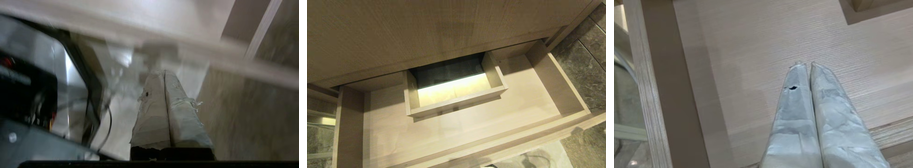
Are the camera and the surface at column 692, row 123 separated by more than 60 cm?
no
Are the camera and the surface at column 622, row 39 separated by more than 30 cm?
yes
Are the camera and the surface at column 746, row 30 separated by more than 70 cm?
no
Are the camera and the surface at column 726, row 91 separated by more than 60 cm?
no
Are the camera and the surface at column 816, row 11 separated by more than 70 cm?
no
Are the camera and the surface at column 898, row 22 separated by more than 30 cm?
yes
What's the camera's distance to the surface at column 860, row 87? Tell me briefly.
Looks like 38.2 cm.
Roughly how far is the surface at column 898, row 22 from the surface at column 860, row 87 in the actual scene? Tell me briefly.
Approximately 11.1 cm.
